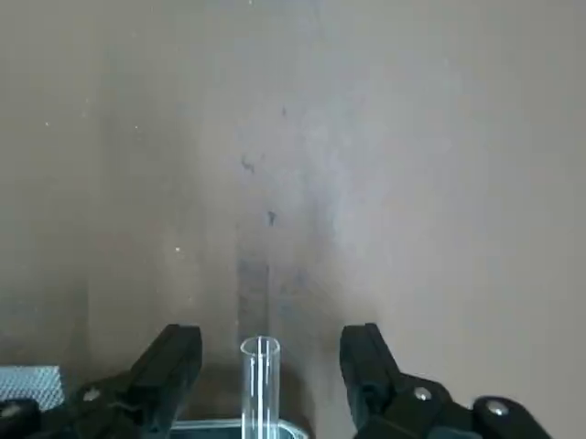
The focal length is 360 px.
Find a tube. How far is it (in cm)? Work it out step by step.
Pixel: (261, 351)
Endpoints: (243, 387), (278, 387)
Size in the image = 278 − 243 = 35 px
Actual size ≈ 2.0 cm
Distance from the camera = focal length × actual size / size in the image = 360 × 2.0 / 35 = 20.6 cm
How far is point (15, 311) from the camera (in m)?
0.204
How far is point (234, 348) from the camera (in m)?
0.204
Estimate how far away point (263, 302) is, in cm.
20.6
